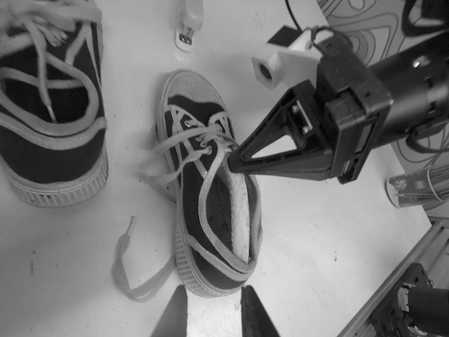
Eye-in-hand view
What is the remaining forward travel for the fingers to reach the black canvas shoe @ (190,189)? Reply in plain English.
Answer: 9.7 centimetres more.
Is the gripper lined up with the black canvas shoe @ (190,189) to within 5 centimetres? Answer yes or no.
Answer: Yes
